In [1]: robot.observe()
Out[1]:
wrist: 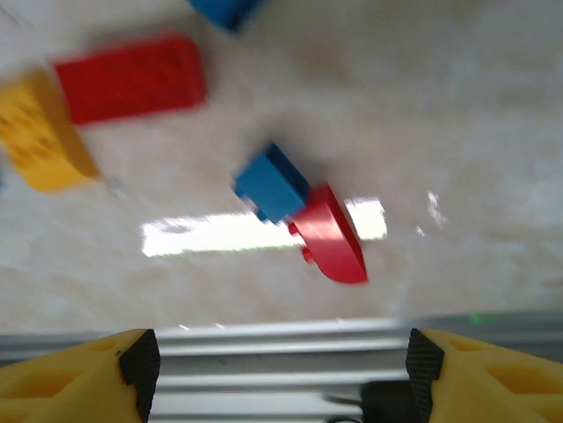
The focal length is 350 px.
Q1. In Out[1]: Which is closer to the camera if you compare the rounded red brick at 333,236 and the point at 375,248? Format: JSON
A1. {"answer": "rounded red brick at 333,236"}

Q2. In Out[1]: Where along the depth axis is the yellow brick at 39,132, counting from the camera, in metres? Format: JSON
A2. {"answer_m": 0.173}

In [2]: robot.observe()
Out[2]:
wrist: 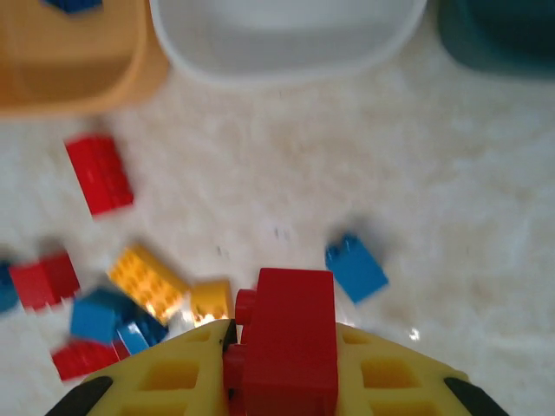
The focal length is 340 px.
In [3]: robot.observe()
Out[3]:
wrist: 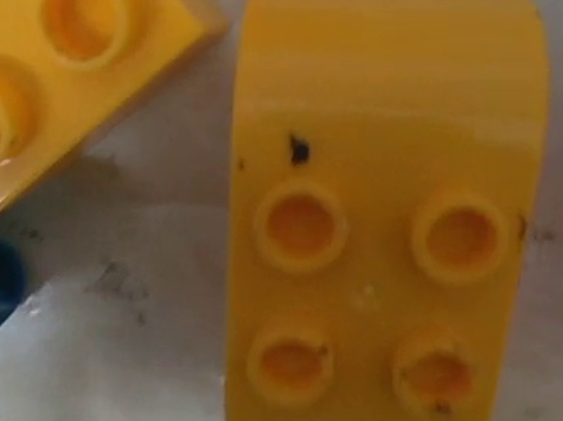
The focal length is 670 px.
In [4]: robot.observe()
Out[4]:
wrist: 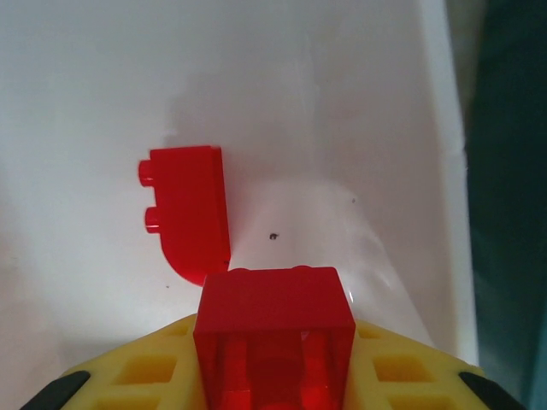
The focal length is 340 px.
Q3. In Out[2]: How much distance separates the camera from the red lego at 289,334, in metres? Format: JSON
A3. {"answer_m": 0.072}

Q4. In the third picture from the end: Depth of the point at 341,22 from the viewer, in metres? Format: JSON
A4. {"answer_m": 0.253}

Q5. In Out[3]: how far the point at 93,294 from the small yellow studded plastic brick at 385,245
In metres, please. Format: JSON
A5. {"answer_m": 0.047}

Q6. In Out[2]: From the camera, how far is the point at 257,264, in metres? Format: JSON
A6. {"answer_m": 0.291}

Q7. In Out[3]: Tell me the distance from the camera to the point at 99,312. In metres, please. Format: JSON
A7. {"answer_m": 0.096}

